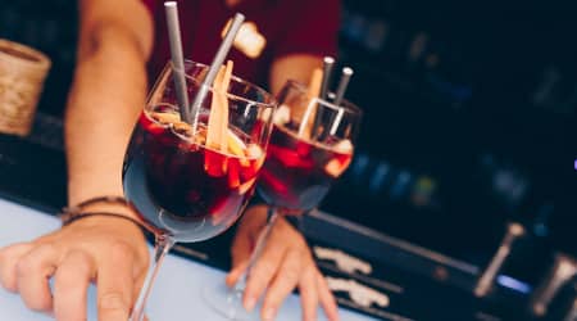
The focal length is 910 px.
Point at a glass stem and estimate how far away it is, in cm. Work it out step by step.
Position in the image: (255, 252)
Edge pixels: (232, 298), (276, 209)
Span in pixels = √((276 - 232)² + (298 - 209)²) = 99 px
Physical span ≈ 8.7 cm
Depth = focal length × physical span / span in pixels = 910 × 8.7 / 99 = 80.0 cm
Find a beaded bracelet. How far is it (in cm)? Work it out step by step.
Position in the image: (81, 206)
Edge pixels: (62, 211), (142, 222)
Span in pixels = √((142 - 62)² + (222 - 211)²) = 81 px
Physical span ≈ 6.9 cm
Depth = focal length × physical span / span in pixels = 910 × 6.9 / 81 = 77.5 cm
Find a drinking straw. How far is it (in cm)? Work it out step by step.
Position in the image: (216, 67)
Edge pixels: (192, 132), (240, 13)
Span in pixels = √((240 - 192)² + (132 - 13)²) = 128 px
Physical span ≈ 8.7 cm
Depth = focal length × physical span / span in pixels = 910 × 8.7 / 128 = 61.9 cm
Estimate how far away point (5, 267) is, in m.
0.664
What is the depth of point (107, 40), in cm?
100.4
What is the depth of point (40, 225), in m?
0.774
